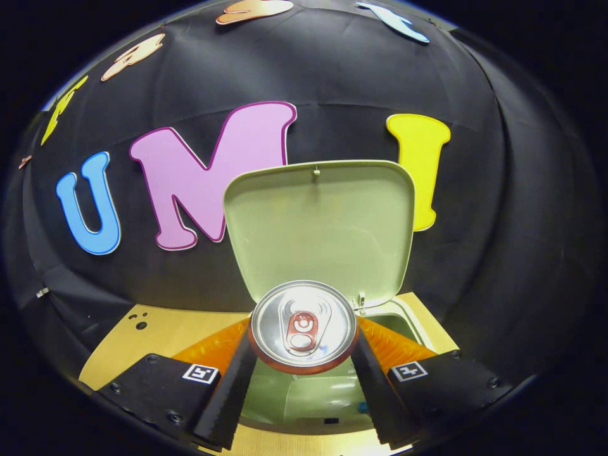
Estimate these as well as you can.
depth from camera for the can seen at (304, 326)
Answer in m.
0.090
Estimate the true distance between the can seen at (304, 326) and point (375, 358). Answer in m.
0.041
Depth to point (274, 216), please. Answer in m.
0.202
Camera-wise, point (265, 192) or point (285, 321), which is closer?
point (285, 321)
